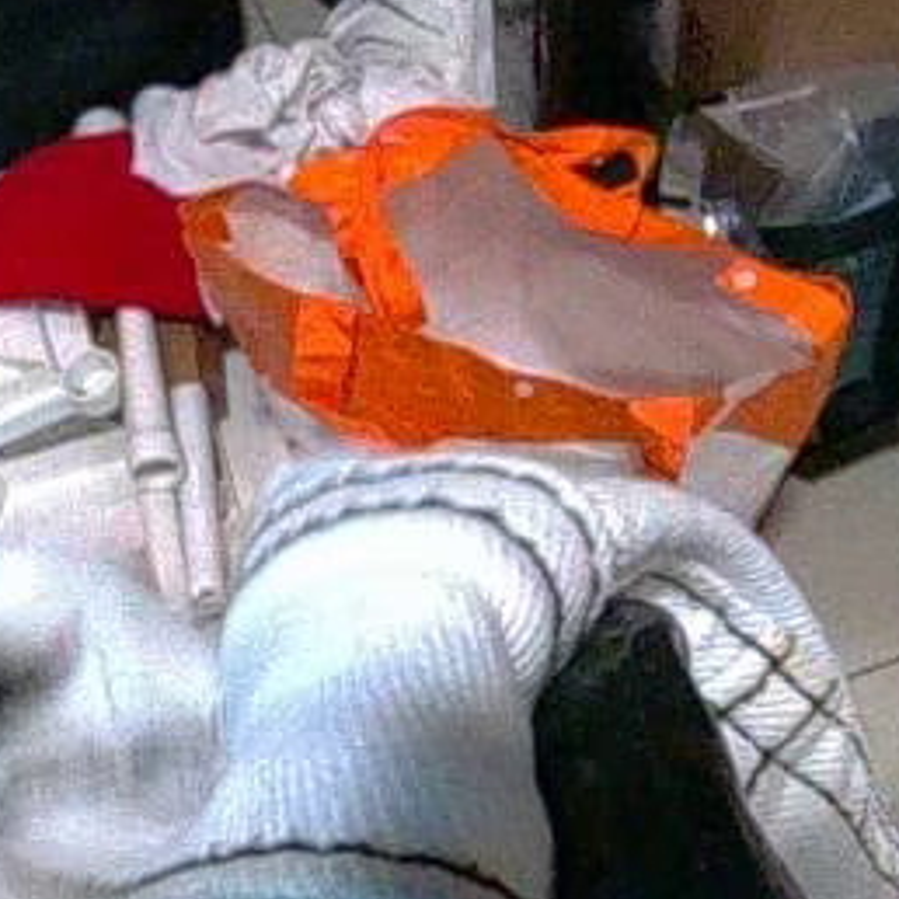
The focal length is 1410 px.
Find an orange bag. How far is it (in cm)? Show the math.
Pixel: (454, 277)
Edges: (192, 251), (846, 324)
Apparent size = sqrt((846 - 192)**2 + (324 - 251)**2) = 658 px
Physical size ~ 38.0 cm
Distance from the camera = focal length * physical size / apparent size = 1410 * 38.0 / 658 = 81.4 cm
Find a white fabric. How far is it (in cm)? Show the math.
Pixel: (409, 43)
Edges: (136, 135), (494, 6)
Apparent size = sqrt((494 - 136)**2 + (135 - 6)**2) = 381 px
Physical size ~ 29.5 cm
Distance from the camera = focal length * physical size / apparent size = 1410 * 29.5 / 381 = 109.2 cm
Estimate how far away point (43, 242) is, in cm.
111.7
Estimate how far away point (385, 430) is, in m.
0.821
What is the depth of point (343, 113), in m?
1.100
